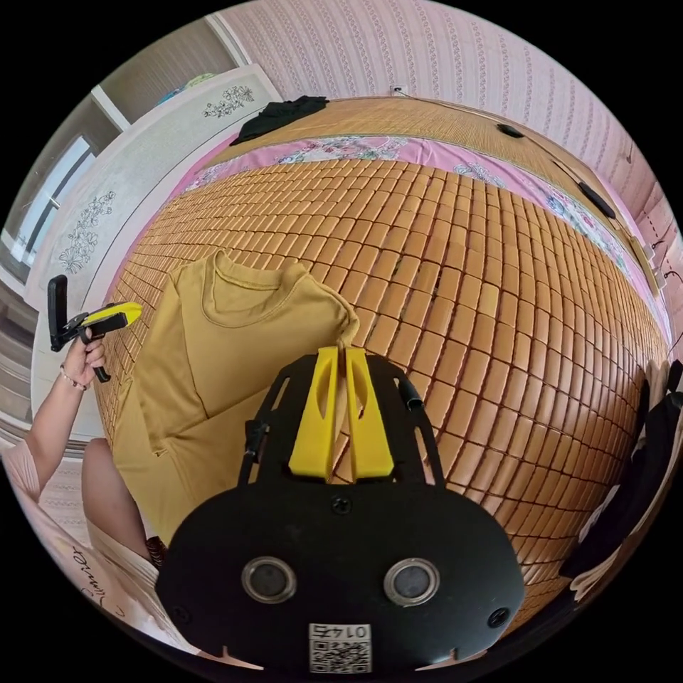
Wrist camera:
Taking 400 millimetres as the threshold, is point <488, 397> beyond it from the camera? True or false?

False

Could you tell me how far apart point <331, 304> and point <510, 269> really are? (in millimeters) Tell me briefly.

In the real scene, point <331, 304> and point <510, 269> are separated by 233 millimetres, point to point.

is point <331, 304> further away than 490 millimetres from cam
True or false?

False

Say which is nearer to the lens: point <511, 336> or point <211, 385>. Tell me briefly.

Looking at point <511, 336> and point <211, 385>, what sits nearer the lens is point <511, 336>.

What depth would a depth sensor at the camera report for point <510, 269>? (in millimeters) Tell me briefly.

Point <510, 269> appears at a camera distance of 188 millimetres.

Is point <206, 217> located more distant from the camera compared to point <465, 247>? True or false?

True

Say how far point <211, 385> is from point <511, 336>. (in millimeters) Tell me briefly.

Measured point to point, point <211, 385> and point <511, 336> are 368 millimetres apart.

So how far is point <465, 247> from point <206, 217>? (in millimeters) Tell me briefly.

The distance from point <465, 247> to point <206, 217> is 571 millimetres.

